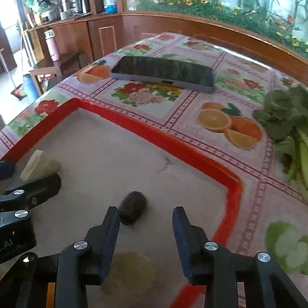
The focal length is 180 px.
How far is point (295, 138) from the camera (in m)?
0.15
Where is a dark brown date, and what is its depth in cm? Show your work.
Location: (132, 205)
Opposite edges: (123, 199), (140, 217)
Size in pixels = sqrt((140 - 123)^2 + (217 - 199)^2) = 25 px
True size ≈ 1.9 cm
Distance from the camera = focal length * true size / size in pixels = 180 * 1.9 / 25 = 13.7 cm
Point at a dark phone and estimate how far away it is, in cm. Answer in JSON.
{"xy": [163, 72], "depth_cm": 24.9}
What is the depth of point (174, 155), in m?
0.15
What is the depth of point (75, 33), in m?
0.96
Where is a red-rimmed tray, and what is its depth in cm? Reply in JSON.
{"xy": [154, 134], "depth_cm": 15.5}
